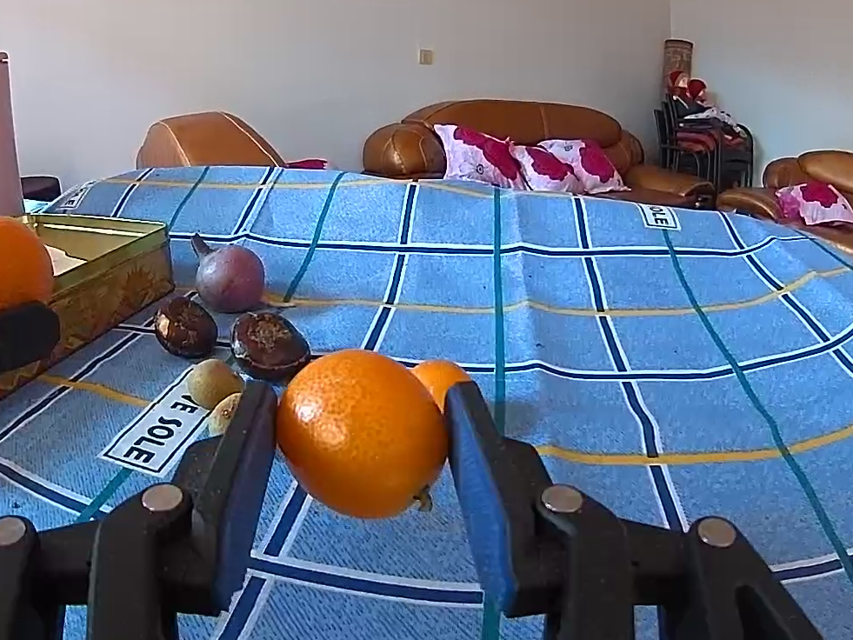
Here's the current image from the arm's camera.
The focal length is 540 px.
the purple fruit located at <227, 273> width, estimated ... 1.9 inches
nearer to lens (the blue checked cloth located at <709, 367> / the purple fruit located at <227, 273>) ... The blue checked cloth
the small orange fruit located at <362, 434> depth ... 4.1 inches
